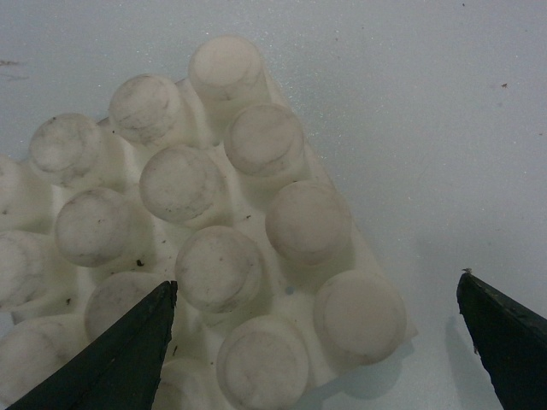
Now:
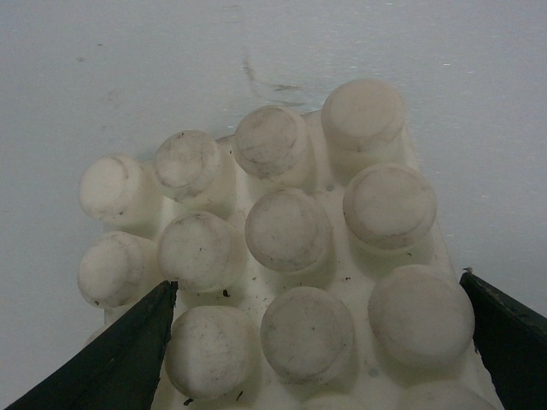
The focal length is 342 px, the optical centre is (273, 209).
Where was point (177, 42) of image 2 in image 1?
out of view
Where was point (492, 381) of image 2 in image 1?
on the gripper
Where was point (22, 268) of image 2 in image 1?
out of view
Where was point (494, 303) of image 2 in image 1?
on the gripper
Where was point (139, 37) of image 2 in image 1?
out of view
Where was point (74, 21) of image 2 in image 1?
out of view
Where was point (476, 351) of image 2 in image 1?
on the gripper
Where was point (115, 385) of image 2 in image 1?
on the gripper
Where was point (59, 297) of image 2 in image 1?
out of view
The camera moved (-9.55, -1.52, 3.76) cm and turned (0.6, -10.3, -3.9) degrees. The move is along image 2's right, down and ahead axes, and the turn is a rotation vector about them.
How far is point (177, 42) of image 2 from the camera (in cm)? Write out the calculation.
In image 1: out of view, so can't triangulate
Depth: about 16.9 cm
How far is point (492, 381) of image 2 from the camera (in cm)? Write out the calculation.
In image 1: it moves with the camera, so can't triangulate
Depth: about 8.7 cm
